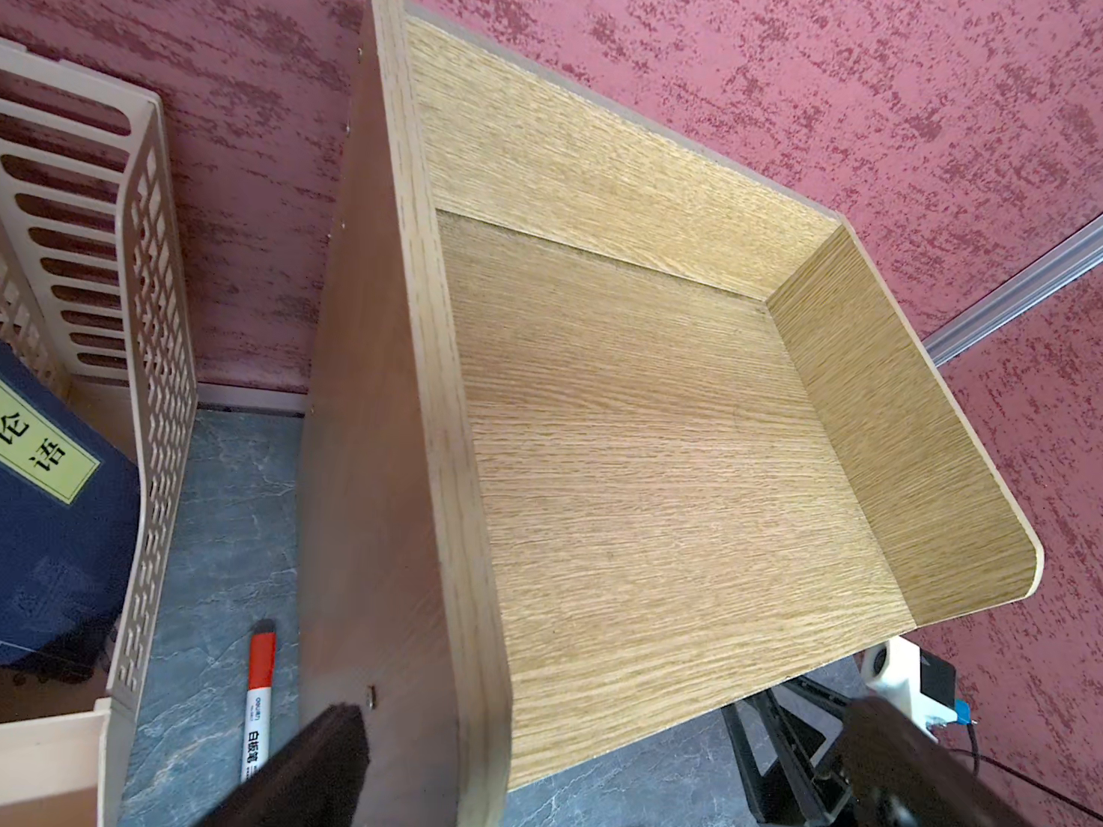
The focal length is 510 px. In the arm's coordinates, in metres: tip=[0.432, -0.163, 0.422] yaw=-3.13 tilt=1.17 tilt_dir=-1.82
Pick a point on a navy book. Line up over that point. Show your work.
Navy book: pixel (10, 501)
Spot straight below the gripper: (462, 767)
Gap right in the image: about -0.221 m
Gap up in the image: about 0.131 m
Image right, in the arm's axes = (cos(yaw), sin(yaw)) = (cos(-3.13), sin(-3.13)) = (-1.000, -0.012)
Image up, in the arm's axes = (-sin(yaw), cos(yaw)) = (0.012, -1.000)
Move = gap right * image right + gap up * image up = -0.221 * (-1.000, -0.012) + 0.131 * (0.012, -1.000) = (0.223, -0.128) m
Target = tip + move = (0.432, -0.163) + (0.223, -0.128) = (0.655, -0.291) m
Length of the move = sqrt(0.223^2 + (-0.128)^2) = 0.257 m
Lined up to begin with (within 0.02 m)? 0.257 >= 0.02, so no
